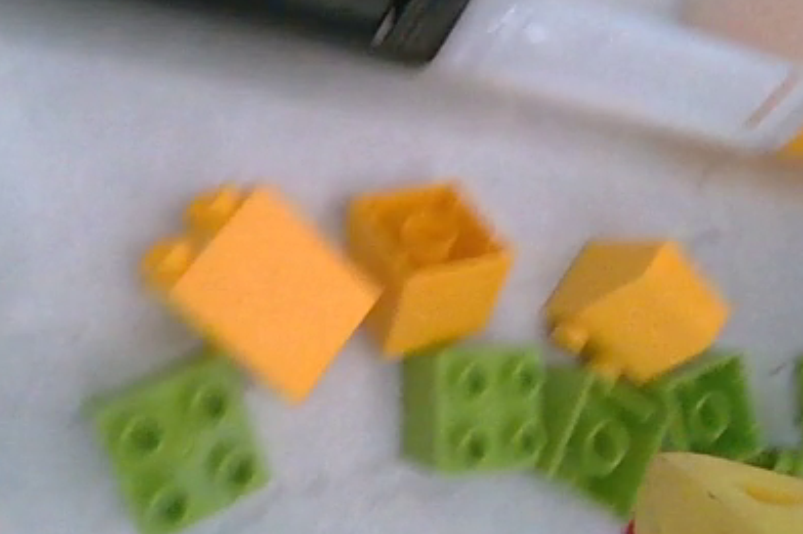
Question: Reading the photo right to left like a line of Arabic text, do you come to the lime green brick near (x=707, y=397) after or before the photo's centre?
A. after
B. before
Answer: B. before

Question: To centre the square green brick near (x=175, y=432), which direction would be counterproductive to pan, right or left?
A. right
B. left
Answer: A. right

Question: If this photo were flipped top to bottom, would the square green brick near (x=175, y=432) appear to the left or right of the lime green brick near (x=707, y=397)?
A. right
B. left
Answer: B. left

